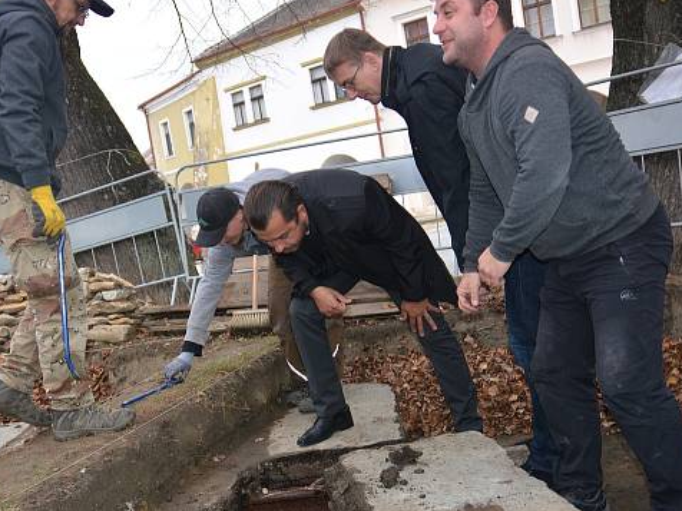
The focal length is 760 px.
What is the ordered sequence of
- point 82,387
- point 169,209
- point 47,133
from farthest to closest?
point 169,209, point 82,387, point 47,133

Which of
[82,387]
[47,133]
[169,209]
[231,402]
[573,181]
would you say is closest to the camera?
[573,181]

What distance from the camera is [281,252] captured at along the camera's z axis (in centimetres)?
357

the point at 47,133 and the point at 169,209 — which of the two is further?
the point at 169,209

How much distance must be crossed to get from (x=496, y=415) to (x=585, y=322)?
2040 mm

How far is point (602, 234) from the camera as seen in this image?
8.21ft

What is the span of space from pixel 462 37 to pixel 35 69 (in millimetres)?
1838

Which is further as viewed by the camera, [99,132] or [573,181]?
[99,132]

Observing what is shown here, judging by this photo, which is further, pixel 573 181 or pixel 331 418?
pixel 331 418

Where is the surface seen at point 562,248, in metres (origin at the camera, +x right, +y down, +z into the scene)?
(0.72, -0.02, 2.55)

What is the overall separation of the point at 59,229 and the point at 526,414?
112 inches

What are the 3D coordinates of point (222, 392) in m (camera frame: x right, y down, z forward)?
(-0.65, 0.76, 4.10)

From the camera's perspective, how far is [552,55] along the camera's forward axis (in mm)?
2496

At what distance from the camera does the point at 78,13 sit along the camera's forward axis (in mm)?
3561

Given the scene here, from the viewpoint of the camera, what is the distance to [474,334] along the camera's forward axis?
18.7 ft

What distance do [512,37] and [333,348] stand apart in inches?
92.9

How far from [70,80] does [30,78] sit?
15.6 feet

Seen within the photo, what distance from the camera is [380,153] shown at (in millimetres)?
25258

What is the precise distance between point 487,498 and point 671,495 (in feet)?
2.01

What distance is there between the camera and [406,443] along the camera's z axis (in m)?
3.64

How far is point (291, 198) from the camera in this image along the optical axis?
341cm

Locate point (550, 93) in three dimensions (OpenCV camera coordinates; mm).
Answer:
(638, -492, 2415)

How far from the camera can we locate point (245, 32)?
99.5 feet
